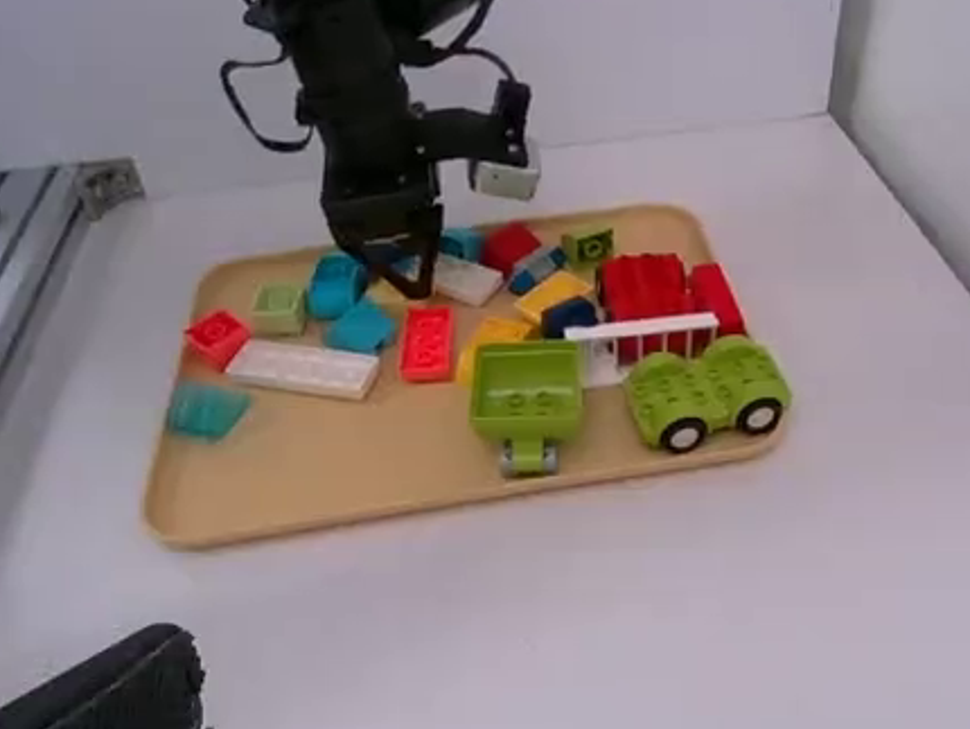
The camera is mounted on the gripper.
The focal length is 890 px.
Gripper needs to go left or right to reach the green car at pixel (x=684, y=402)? Right
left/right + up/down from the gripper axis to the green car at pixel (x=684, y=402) Right: 1.4 inches; down: 7.3 inches
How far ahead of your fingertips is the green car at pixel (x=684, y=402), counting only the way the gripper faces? About 15.2 inches
